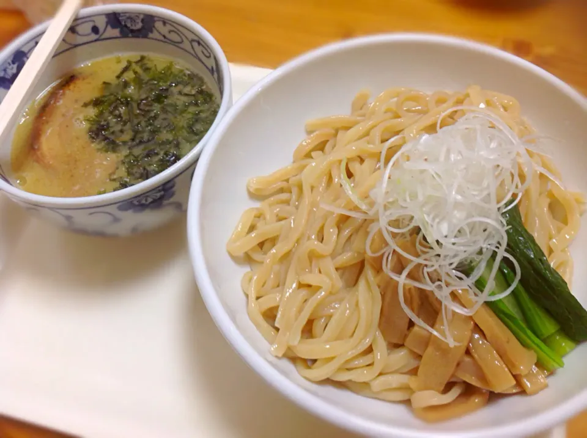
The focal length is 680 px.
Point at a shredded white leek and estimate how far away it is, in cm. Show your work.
Position in the image: (449, 206)
Edge pixels: (416, 323), (477, 109)
Size in pixels = √((477 - 416)² + (323 - 109)²) = 223 px
Physical size ≈ 10.0 cm
Depth = focal length × physical size / size in pixels = 680 × 10.0 / 223 = 30.5 cm
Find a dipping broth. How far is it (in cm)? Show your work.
Position in the image: (110, 126)
Edge pixels: (13, 164), (209, 89)
Size in pixels = √((209 - 13)² + (164 - 89)²) = 210 px
Physical size ≈ 11.5 cm
Depth = focal length × physical size / size in pixels = 680 × 11.5 / 210 = 37.2 cm
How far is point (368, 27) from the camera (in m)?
0.501
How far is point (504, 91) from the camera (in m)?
0.369
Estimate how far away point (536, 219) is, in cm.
33.4
